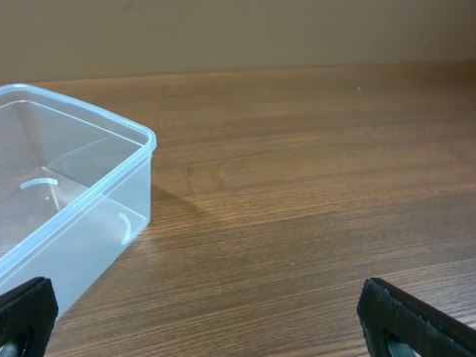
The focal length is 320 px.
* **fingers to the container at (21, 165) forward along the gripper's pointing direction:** 25.5 centimeters
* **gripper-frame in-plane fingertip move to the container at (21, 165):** left by 21.0 centimeters; down by 7.0 centimeters
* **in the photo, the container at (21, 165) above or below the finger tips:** above
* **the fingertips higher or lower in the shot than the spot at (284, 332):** higher
